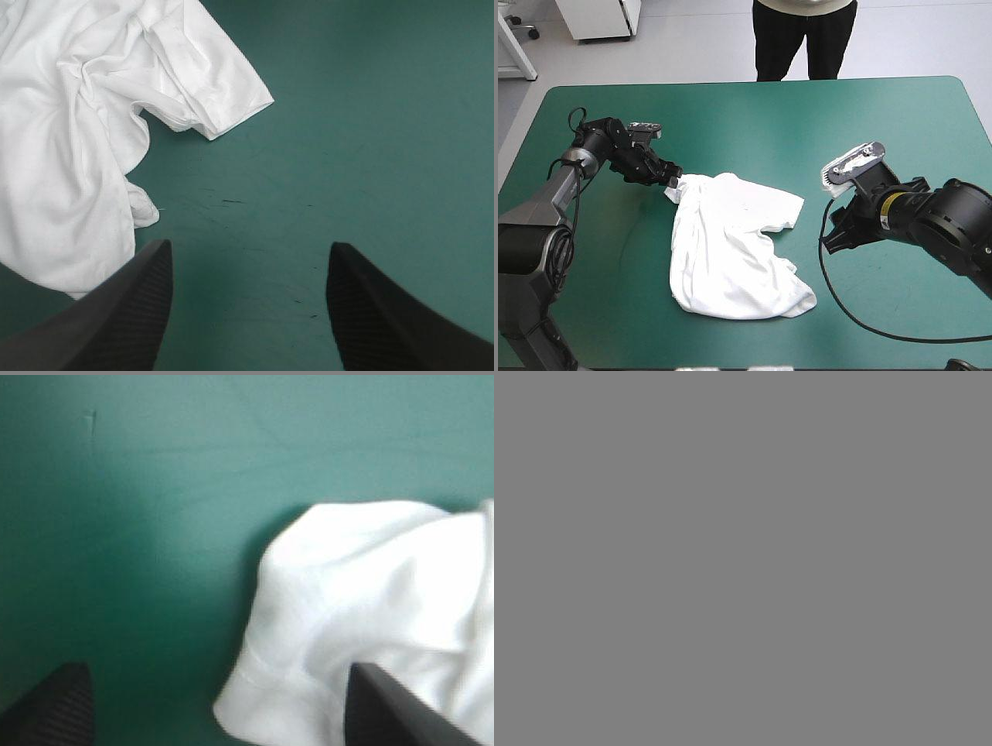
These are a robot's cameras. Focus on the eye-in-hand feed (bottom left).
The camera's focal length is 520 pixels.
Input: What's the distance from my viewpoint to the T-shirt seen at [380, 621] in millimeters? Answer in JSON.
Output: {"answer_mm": 142}
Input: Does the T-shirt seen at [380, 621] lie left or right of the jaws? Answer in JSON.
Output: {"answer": "right"}
